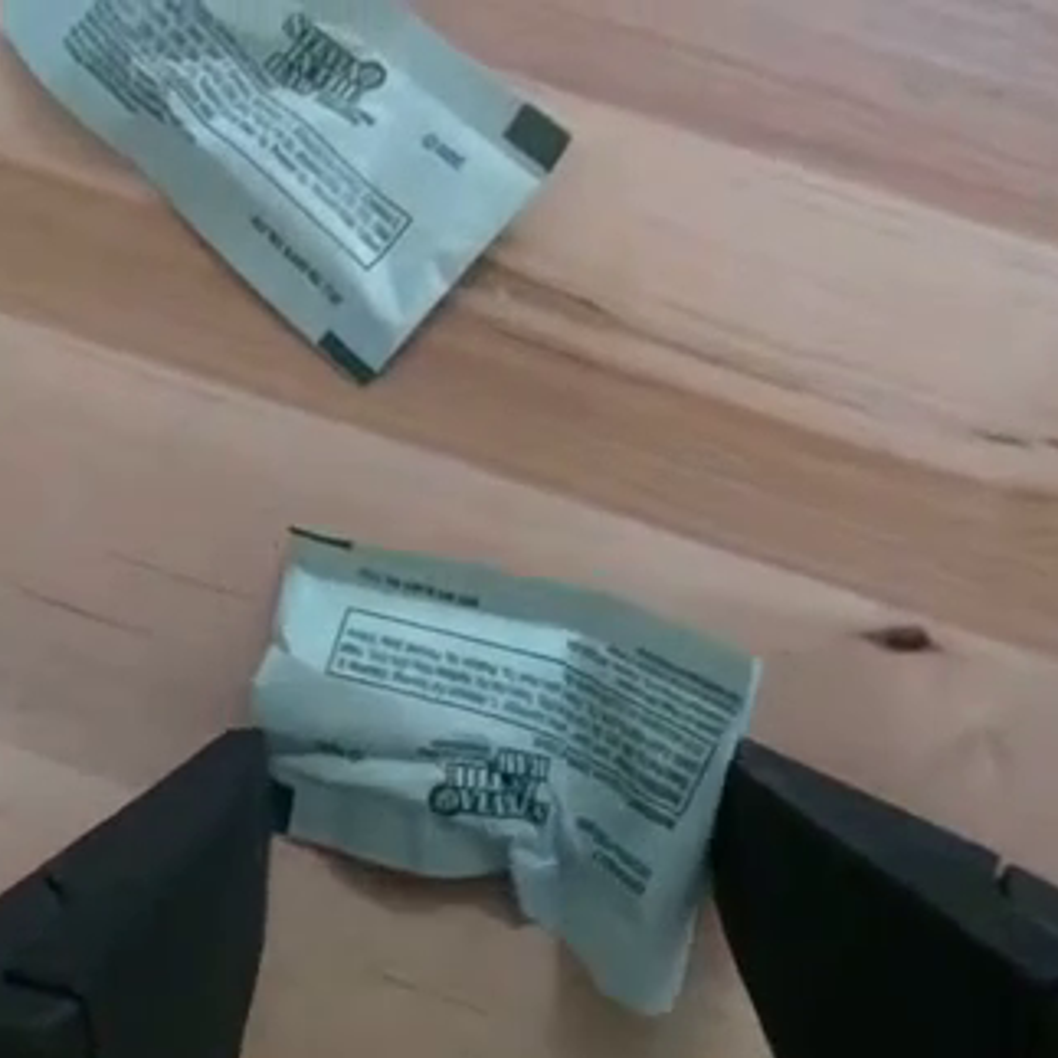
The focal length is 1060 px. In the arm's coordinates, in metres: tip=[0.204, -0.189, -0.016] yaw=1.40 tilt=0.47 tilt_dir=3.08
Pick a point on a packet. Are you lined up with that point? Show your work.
Packet: pixel (502, 722)
Spot straight below the gripper: (504, 774)
Gap right in the picture ~ 0.000 m
Gap up in the picture ~ 0.006 m
Picture right, in the arm's axes = (cos(yaw), sin(yaw)) = (cos(1.40), sin(1.40)) = (0.170, 0.985)
Picture up, in the arm's axes = (-sin(yaw), cos(yaw)) = (-0.985, 0.170)
Move = gap right * picture right + gap up * picture up = 0.000 * (0.170, 0.985) + 0.006 * (-0.985, 0.170) = (-0.006, 0.001) m
Goal = tip + move = (0.204, -0.189) + (-0.006, 0.001) = (0.198, -0.188) m
Length of the move = sqrt((-0.006)**2 + 0.001**2) = 0.006 m
Lined up (within 0.02 m)? 0.006 < 0.02, so yes
